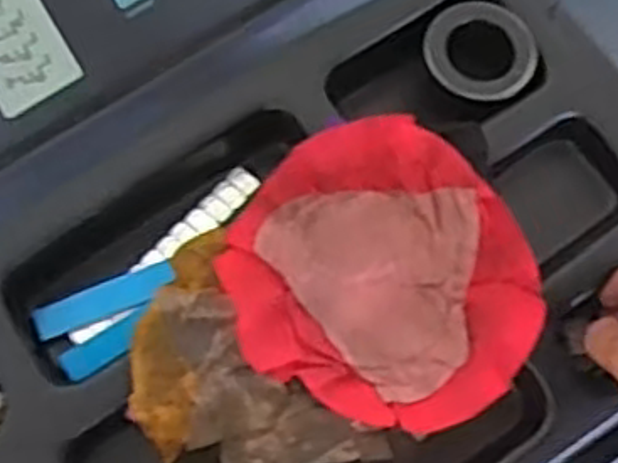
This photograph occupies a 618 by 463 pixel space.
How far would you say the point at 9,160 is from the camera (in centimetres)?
56.1

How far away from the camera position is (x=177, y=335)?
0.53m

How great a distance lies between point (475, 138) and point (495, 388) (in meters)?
0.13

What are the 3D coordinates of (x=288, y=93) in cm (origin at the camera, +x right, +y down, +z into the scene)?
(-1.1, -7.8, 58.9)

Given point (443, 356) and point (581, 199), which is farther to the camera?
point (581, 199)

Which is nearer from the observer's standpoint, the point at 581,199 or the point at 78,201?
the point at 78,201

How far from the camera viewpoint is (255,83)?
58.7cm

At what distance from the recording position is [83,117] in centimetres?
56.9

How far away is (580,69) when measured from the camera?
632mm

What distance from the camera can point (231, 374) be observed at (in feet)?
1.80

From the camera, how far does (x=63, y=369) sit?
573 mm

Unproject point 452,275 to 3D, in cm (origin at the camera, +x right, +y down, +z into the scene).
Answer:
(7.7, 2.3, 56.4)

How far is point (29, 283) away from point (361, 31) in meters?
0.24

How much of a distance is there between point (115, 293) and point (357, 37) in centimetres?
20.4

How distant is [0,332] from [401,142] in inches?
9.37

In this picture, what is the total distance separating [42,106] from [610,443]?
0.37 meters

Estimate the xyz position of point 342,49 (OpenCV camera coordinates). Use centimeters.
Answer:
(1.9, -10.5, 60.0)

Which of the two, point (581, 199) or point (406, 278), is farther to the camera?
point (581, 199)

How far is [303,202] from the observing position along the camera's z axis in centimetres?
55.9

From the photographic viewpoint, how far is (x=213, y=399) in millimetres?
549

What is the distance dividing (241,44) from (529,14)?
0.574 feet
